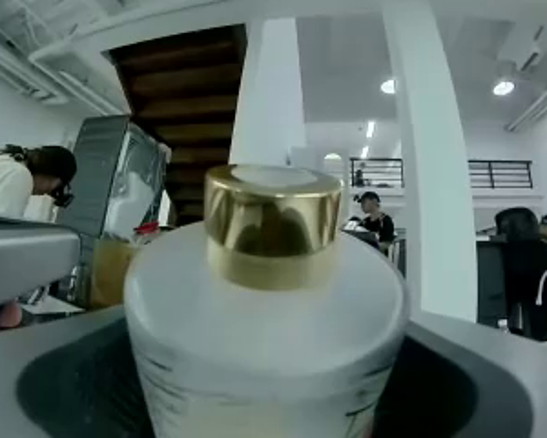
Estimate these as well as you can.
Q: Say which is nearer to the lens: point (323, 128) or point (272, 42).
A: point (272, 42)
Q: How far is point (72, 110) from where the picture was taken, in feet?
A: 9.3 ft
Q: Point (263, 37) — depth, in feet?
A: 4.8 ft
